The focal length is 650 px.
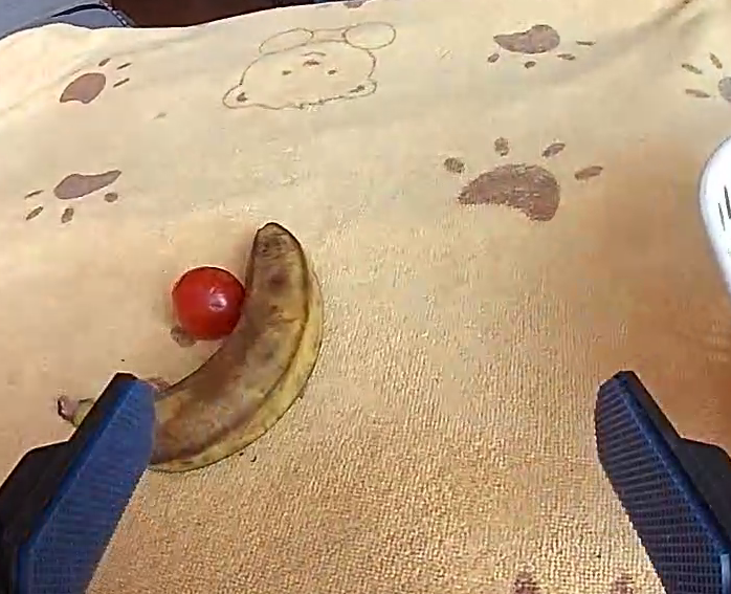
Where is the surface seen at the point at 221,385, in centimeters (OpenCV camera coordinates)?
(-4.7, 3.0, 20.9)

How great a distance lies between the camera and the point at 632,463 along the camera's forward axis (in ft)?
0.326

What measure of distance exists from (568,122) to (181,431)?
24.1 cm

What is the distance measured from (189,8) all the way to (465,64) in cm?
325.6

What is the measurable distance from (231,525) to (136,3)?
3.968m

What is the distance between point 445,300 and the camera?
9.94 inches

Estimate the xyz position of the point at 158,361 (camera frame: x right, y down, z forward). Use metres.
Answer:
(-0.084, 0.028, 0.255)

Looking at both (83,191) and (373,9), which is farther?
(373,9)

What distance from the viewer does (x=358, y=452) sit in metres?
0.213

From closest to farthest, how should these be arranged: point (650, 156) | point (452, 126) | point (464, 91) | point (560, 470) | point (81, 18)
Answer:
point (560, 470)
point (650, 156)
point (452, 126)
point (464, 91)
point (81, 18)

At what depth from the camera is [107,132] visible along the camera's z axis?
0.398 meters

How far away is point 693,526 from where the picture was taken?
0.251 ft

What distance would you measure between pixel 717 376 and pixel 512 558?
99 millimetres

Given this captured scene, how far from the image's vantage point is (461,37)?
408mm

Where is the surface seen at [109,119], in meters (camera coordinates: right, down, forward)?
(-0.178, -0.118, 0.409)

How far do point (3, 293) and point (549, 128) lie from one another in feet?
0.964

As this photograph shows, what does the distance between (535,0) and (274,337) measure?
33.8cm

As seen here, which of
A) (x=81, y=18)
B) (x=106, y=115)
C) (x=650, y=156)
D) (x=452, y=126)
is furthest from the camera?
(x=81, y=18)

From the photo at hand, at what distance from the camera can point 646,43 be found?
35.9cm

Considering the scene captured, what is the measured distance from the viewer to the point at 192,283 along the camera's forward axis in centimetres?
25.1

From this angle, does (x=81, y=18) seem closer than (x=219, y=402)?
No

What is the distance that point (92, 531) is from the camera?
3.49 inches

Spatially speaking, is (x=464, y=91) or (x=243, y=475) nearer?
(x=243, y=475)
